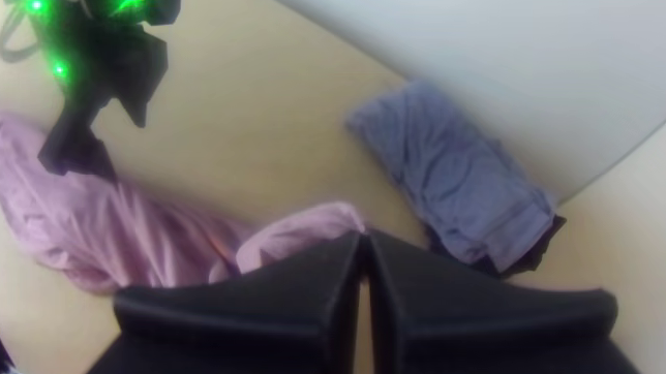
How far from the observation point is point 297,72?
522 millimetres

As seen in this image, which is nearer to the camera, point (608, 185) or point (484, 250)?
point (484, 250)

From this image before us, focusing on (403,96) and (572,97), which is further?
(572,97)

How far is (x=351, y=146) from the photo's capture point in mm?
487

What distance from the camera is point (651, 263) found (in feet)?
1.920

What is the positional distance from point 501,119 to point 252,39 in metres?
0.592

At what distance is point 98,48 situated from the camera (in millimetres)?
205

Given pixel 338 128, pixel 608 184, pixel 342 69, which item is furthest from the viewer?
pixel 608 184

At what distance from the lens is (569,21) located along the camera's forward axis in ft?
1.720

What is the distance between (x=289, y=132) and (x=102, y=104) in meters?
0.260

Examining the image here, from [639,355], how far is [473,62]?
0.863m

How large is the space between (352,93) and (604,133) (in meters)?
0.623

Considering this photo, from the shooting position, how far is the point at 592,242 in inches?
30.28

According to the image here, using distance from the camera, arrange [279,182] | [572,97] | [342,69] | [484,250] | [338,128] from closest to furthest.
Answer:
[484,250]
[279,182]
[338,128]
[342,69]
[572,97]

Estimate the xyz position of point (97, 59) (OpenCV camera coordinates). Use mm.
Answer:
(-178, -87, 210)

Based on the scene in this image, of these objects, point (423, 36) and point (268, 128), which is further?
point (423, 36)

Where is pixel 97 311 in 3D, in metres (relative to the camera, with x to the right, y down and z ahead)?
(-0.236, 0.130, 0.283)

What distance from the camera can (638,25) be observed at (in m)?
0.445

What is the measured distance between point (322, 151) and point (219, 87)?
0.169 meters

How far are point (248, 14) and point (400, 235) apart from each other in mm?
440

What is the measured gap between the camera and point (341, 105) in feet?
1.705

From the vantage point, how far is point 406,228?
0.452 meters

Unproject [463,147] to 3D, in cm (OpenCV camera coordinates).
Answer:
(18.2, -5.4, 47.1)
